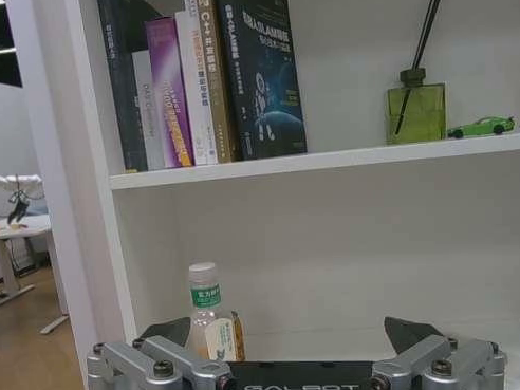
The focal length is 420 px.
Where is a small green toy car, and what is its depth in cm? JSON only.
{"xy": [489, 124], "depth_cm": 45.5}
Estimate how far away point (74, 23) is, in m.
0.440
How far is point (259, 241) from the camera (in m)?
0.776
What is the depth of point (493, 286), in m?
0.747
